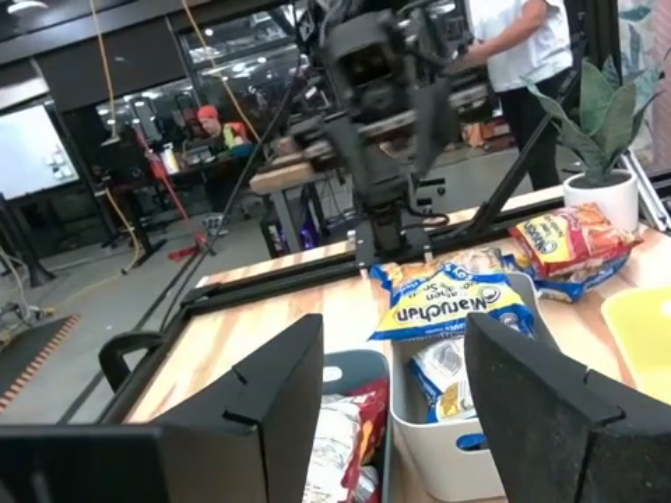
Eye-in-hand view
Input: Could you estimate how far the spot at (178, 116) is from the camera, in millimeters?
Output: Estimated at 4433 millimeters.
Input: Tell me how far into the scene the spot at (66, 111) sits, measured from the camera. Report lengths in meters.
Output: About 4.372 meters from the camera.
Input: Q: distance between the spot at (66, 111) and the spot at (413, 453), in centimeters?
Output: The distance is about 505.5 centimeters.
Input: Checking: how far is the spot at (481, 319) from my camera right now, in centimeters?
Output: I'd estimate 10.0 centimeters.
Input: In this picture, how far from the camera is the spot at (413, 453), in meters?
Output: 0.304 meters or so.
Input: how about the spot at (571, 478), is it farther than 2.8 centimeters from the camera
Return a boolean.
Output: True
